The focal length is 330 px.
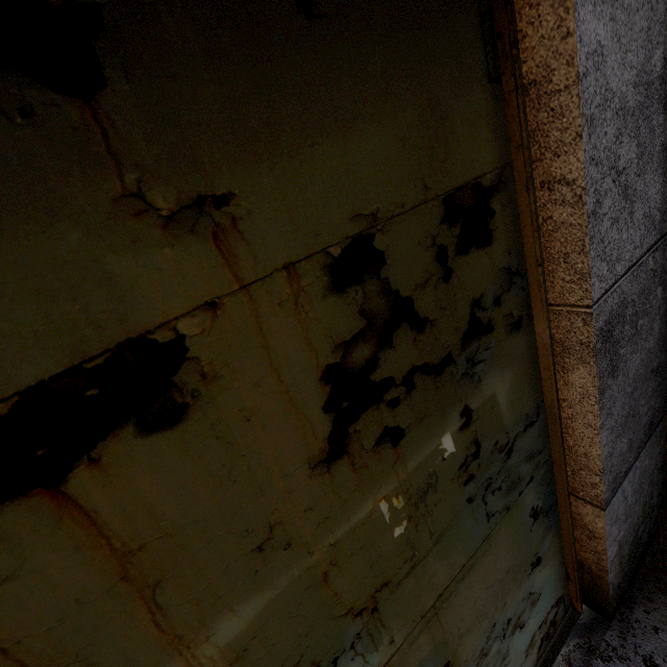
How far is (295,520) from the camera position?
40.6 inches

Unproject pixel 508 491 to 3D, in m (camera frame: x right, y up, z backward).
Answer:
(0.91, -0.82, -1.73)

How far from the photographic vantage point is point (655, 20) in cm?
140

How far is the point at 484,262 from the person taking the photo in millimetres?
1357

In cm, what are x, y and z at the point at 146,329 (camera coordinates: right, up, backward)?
(-42, 1, -74)

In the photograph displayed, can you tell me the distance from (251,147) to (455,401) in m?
1.17

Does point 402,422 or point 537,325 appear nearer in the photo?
point 402,422

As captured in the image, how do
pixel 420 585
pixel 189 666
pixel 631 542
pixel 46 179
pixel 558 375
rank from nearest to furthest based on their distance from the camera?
pixel 46 179, pixel 189 666, pixel 420 585, pixel 558 375, pixel 631 542

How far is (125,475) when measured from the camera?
760 millimetres

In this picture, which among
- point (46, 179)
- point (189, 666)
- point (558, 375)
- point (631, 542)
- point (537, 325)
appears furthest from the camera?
point (631, 542)

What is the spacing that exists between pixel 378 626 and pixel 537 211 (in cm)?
181

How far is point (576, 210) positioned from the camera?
1336 millimetres

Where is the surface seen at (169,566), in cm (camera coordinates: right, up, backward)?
(-41, -59, -84)

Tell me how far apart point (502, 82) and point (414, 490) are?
5.26 ft

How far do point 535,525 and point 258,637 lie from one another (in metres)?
1.72

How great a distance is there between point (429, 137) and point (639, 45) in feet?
3.57

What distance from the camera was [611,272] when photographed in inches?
59.8

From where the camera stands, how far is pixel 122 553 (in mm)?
779

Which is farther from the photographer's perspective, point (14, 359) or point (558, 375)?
point (558, 375)

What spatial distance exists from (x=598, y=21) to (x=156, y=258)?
166 cm

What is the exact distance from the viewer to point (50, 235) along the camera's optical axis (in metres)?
0.63

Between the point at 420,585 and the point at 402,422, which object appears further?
the point at 420,585

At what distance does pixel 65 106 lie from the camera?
2.03ft
